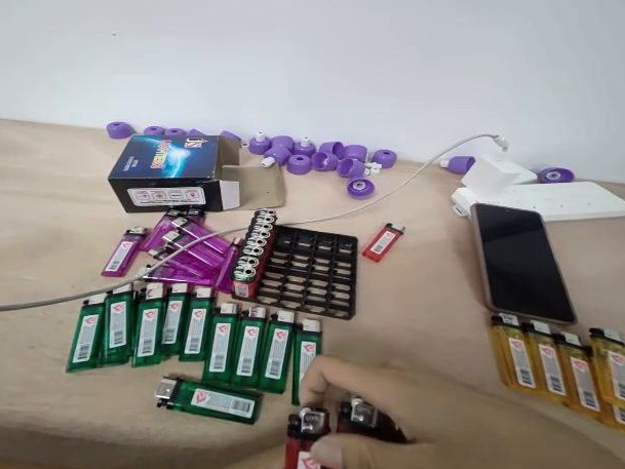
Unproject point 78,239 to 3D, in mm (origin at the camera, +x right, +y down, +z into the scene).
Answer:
(-276, 8, 353)

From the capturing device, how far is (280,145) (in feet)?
1.609

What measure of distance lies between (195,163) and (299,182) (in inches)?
6.61

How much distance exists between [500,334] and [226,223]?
1.022ft

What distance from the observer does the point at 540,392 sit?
0.323m

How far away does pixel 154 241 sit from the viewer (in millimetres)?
356

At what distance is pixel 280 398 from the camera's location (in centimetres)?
28.6

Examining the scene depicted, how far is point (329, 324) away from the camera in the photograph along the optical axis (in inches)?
13.23

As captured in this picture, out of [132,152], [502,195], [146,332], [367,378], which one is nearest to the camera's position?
[367,378]

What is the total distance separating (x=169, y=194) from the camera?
0.363m

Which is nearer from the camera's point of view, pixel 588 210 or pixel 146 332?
pixel 146 332

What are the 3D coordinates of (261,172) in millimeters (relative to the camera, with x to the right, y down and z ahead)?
(-80, -129, 473)

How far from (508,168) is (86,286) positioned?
20.96 inches

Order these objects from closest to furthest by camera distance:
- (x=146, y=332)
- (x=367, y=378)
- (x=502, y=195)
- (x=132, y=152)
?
1. (x=367, y=378)
2. (x=146, y=332)
3. (x=132, y=152)
4. (x=502, y=195)

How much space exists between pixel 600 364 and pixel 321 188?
0.348 meters

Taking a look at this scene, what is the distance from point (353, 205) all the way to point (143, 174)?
0.277 m

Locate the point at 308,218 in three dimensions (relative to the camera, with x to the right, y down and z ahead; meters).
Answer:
(-0.007, -0.030, 0.414)

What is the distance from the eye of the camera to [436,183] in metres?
0.515

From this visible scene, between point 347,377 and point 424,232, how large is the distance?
27.3 cm

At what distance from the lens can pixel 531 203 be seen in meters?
0.469

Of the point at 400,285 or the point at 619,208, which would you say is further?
the point at 619,208

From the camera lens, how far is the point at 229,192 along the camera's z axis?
1.229 feet

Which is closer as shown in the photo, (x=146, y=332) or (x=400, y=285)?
(x=146, y=332)
